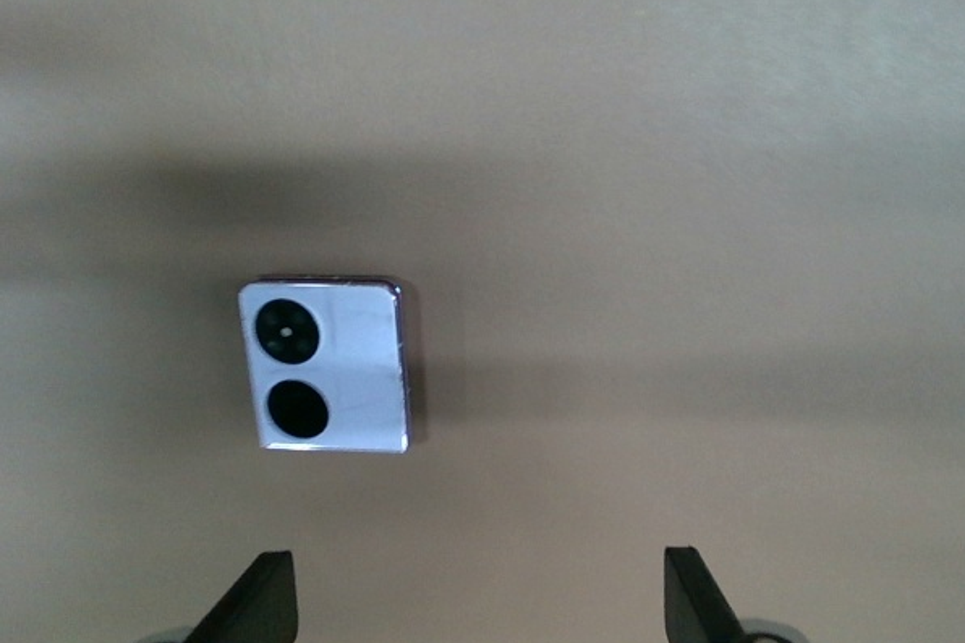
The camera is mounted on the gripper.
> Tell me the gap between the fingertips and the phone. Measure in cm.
The phone is 15.5 cm away.
